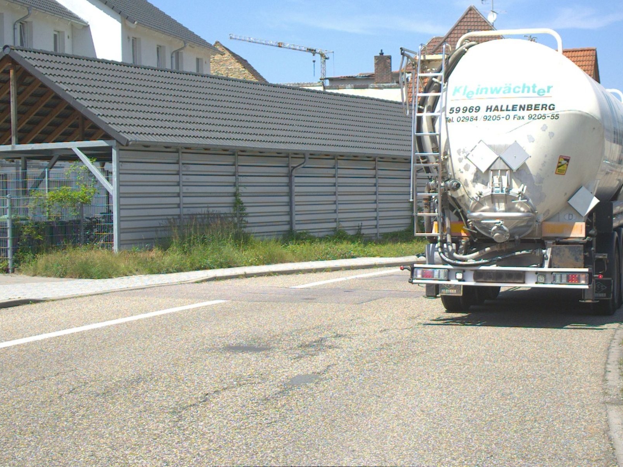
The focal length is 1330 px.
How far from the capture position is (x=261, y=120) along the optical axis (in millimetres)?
34618

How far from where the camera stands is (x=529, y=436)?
29.9 feet

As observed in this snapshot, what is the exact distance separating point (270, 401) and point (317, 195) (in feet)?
82.9

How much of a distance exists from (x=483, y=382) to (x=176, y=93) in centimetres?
2168

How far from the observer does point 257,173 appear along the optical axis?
33.1 m

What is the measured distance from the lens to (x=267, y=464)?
26.3ft

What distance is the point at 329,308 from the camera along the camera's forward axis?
65.9 feet

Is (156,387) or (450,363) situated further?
(450,363)

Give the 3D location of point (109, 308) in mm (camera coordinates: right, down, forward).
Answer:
(-3040, 1112, 20069)

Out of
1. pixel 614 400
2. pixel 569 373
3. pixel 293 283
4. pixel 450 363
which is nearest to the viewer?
pixel 614 400

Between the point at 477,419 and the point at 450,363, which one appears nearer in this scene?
the point at 477,419

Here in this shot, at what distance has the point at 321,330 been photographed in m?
16.9

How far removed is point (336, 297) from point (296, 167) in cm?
1283

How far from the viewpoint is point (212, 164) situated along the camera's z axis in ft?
102

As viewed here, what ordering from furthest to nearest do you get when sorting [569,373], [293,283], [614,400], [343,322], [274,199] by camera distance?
[274,199]
[293,283]
[343,322]
[569,373]
[614,400]

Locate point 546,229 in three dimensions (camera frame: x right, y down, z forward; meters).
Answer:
(3.03, -0.05, 17.17)

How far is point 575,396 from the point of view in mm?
11079

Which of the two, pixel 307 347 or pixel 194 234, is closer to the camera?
pixel 307 347

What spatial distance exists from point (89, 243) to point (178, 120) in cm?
402

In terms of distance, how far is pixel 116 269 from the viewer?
26.1m

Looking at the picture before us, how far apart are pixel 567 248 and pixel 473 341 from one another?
2.04 metres

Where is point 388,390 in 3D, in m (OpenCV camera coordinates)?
(0.66, 1.33, 11.36)

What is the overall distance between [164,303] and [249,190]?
1184 centimetres
